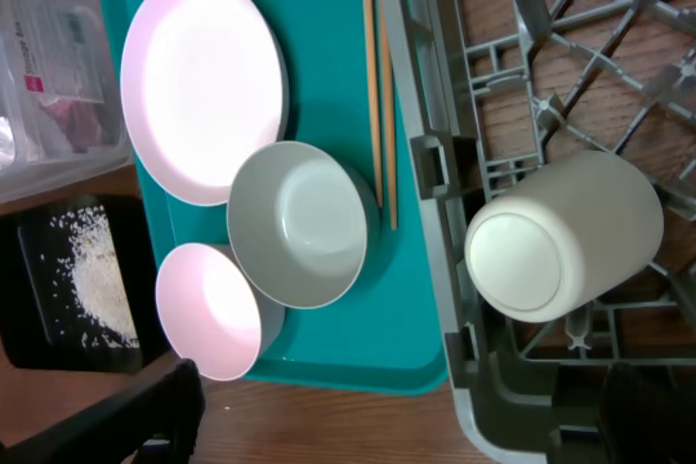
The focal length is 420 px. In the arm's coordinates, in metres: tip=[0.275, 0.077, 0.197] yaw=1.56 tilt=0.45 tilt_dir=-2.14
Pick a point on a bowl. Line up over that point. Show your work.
Bowl: at (304, 219)
Spot straight below the gripper: (487, 269)
Error right in the image ≈ -0.169 m
Error up in the image ≈ -0.005 m (measured parallel to the ground, though from here the point appears above the landing spot)
Image right, in the arm's axes = (cos(yaw), sin(yaw)) = (cos(1.56), sin(1.56)) = (0.011, 1.000)
Image up, in the arm's axes = (-sin(yaw), cos(yaw)) = (-1.000, 0.011)
Move = error right × image right + error up × image up = -0.169 × (0.011, 1.000) + (-0.005) × (-1.000, 0.011) = (0.003, -0.169) m
New position = tip + move = (0.275, 0.077) + (0.003, -0.169) = (0.278, -0.092) m
Length of the move = √(0.003² + (-0.169)²) = 0.169 m
Lined up to begin with (within 0.02 m)? 0.169 ≥ 0.02, so no
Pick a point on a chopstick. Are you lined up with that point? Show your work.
Chopstick: at (387, 110)
Spot straight below the gripper: (487, 269)
Error right in the image ≈ -0.095 m
Error up in the image ≈ 0.079 m
Image right, in the arm's axes = (cos(yaw), sin(yaw)) = (cos(1.56), sin(1.56)) = (0.011, 1.000)
Image up, in the arm's axes = (-sin(yaw), cos(yaw)) = (-1.000, 0.011)
Move = error right × image right + error up × image up = -0.095 × (0.011, 1.000) + 0.079 × (-1.000, 0.011) = (-0.080, -0.094) m
New position = tip + move = (0.275, 0.077) + (-0.080, -0.094) = (0.195, -0.017) m
Length of the move = √((-0.080)² + (-0.094)²) = 0.123 m
Lined up (within 0.02 m)? 0.123 ≥ 0.02, so no
